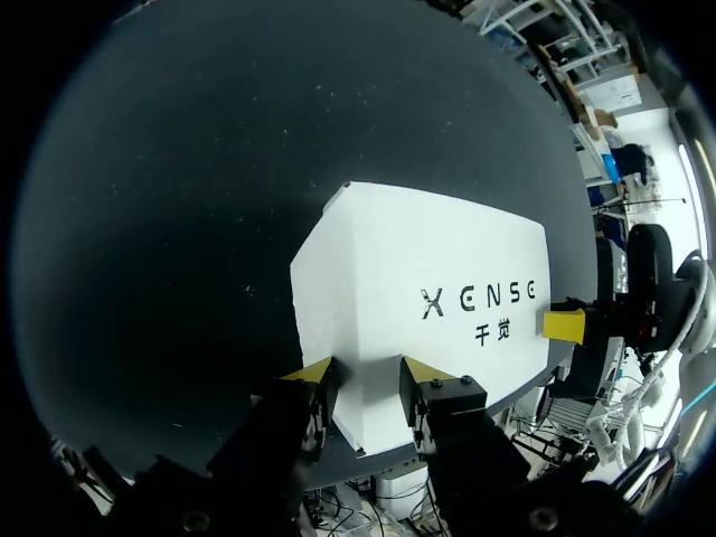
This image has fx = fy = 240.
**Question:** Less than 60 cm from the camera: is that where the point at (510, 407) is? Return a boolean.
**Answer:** false

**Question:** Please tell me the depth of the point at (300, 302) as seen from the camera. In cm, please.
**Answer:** 12.9 cm

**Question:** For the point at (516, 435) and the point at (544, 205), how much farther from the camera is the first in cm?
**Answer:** 111.9 cm

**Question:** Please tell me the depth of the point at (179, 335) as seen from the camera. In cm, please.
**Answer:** 10.5 cm

